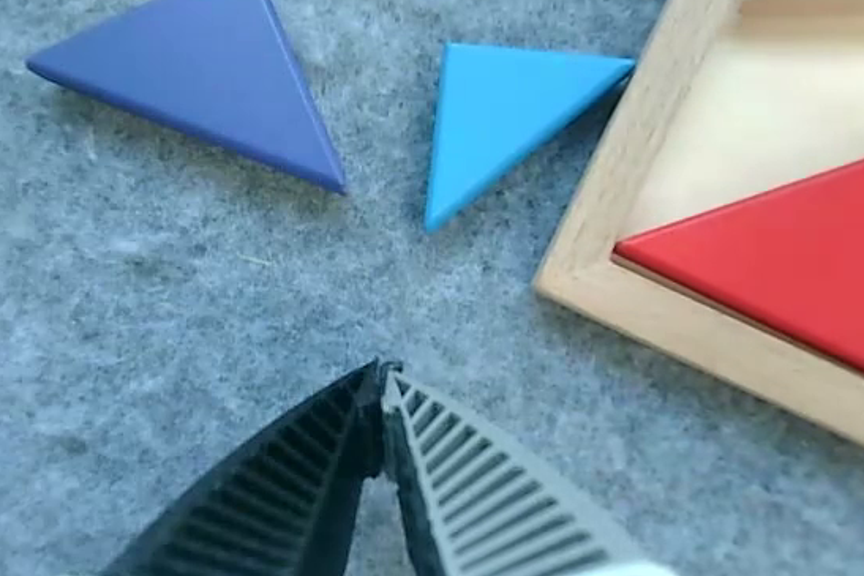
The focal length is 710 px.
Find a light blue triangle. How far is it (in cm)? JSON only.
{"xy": [506, 98], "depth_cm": 12.6}
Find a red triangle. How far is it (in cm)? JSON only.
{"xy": [812, 256], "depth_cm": 12.1}
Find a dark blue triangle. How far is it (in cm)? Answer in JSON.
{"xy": [201, 62], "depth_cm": 13.0}
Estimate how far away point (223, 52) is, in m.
0.130
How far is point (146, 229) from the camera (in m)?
0.138
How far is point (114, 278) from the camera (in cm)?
13.7
